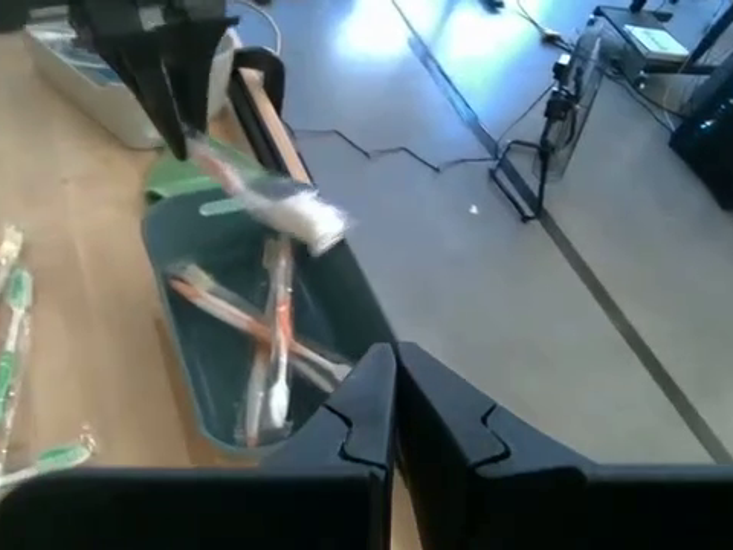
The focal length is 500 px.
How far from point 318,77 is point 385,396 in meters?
2.125

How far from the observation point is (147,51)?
241 mm

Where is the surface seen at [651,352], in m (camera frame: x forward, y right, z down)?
(1.678, 0.957, 0.260)

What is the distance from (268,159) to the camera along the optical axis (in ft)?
1.645

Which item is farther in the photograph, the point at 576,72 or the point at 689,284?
the point at 689,284

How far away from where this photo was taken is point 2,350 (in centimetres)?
34.1

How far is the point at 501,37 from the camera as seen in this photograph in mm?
2614

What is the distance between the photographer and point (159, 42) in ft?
0.815

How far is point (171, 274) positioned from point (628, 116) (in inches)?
106.93

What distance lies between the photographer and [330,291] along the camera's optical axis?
408 mm

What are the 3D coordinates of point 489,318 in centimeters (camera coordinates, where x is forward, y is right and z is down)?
(156.1, 38.4, 13.6)

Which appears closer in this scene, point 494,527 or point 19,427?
point 494,527

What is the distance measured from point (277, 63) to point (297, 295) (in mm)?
305

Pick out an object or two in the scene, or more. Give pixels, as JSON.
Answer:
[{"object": "pink-orange toothbrush", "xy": [255, 194]}]

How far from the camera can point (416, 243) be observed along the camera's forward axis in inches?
65.02

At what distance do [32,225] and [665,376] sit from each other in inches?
70.90

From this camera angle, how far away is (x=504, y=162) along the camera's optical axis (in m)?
1.981

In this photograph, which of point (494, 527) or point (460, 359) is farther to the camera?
point (460, 359)
